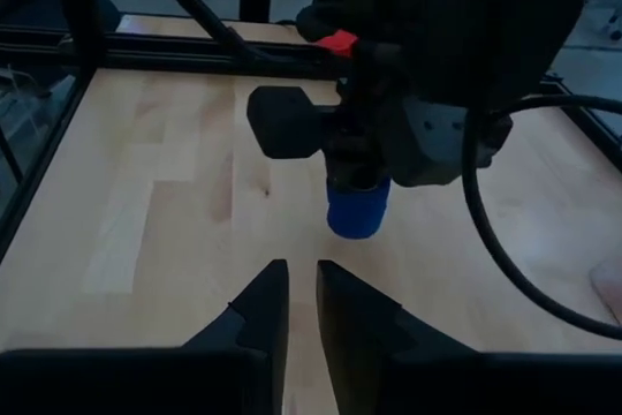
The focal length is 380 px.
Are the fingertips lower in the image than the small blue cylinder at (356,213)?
yes
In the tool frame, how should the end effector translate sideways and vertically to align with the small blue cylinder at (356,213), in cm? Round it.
6 cm right; 6 cm down
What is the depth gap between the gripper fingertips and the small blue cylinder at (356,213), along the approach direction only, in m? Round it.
about 0.19 m
